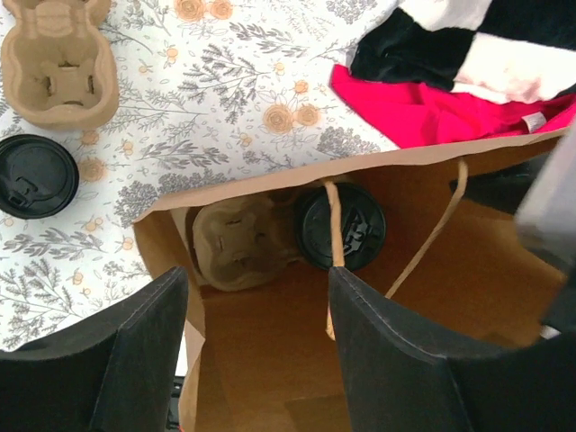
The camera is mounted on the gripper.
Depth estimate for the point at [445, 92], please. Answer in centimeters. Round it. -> Roughly 54 cm.
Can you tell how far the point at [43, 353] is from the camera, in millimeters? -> Roughly 59 mm.
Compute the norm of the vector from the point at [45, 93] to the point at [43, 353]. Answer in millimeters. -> Roughly 444 mm.
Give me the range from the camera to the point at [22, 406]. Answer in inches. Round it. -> Roughly 2 in.
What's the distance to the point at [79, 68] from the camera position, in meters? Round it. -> Roughly 0.42 m.
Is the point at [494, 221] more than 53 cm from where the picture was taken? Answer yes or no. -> No.
